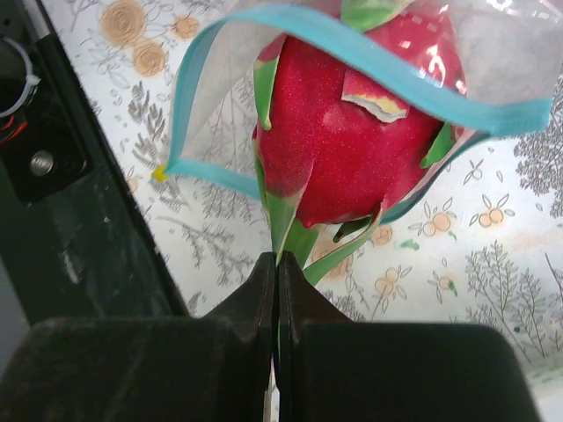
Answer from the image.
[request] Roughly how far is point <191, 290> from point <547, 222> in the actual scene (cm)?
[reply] 25.8
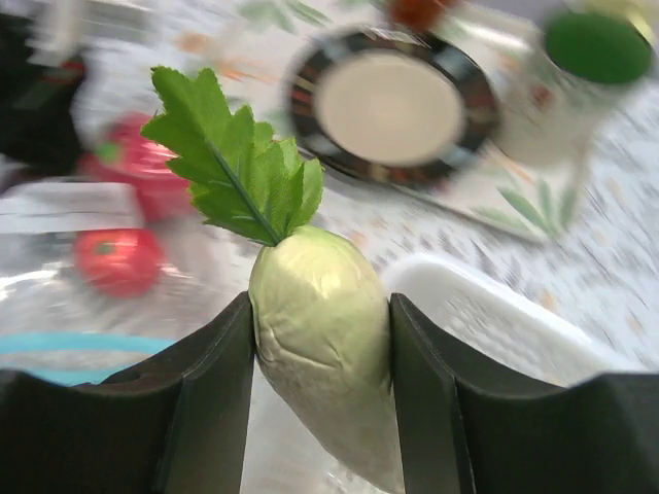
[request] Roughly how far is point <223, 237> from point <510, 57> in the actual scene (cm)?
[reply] 41.1
